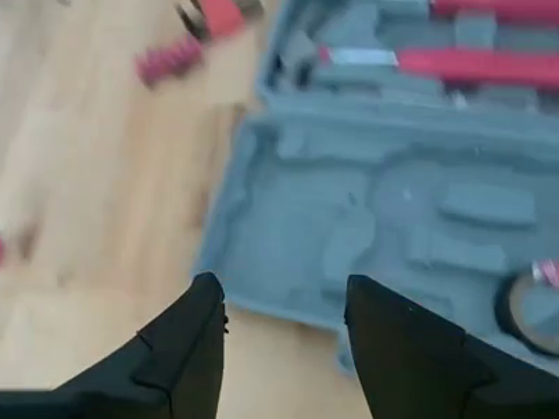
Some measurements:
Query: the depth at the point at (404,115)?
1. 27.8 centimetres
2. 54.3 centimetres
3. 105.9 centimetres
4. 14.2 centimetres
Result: 1
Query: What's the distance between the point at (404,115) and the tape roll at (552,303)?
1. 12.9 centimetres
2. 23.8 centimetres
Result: 1
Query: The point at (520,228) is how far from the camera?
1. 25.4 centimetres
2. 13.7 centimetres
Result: 1
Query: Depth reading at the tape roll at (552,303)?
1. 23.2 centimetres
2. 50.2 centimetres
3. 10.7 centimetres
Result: 1
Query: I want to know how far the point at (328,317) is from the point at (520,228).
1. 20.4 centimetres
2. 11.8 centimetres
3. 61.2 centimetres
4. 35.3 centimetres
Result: 2
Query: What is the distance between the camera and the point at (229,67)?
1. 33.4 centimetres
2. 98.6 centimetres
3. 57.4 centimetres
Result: 1
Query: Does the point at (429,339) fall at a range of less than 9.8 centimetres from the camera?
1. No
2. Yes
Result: 2
